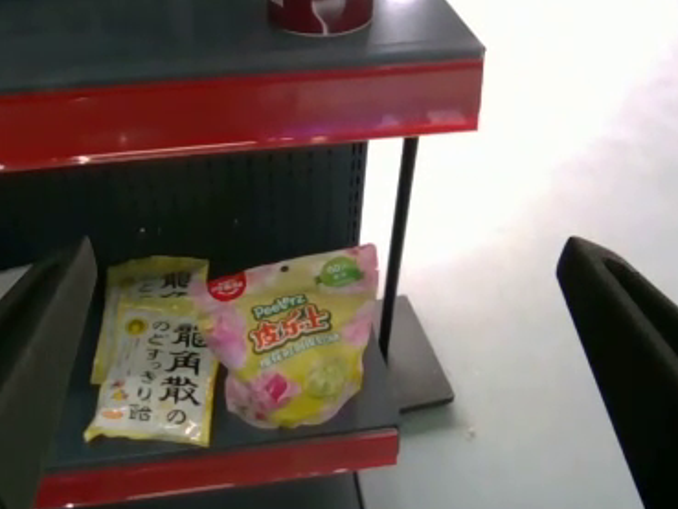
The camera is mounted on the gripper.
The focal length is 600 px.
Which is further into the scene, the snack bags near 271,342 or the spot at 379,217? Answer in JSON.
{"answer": "spot at 379,217"}
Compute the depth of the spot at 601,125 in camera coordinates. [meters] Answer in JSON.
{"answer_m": 1.951}
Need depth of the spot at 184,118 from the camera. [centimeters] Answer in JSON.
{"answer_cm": 33.3}
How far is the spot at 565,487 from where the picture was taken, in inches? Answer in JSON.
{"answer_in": 44.6}
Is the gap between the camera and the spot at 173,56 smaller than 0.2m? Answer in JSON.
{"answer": false}
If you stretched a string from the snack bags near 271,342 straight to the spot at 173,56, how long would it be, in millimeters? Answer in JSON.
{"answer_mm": 312}
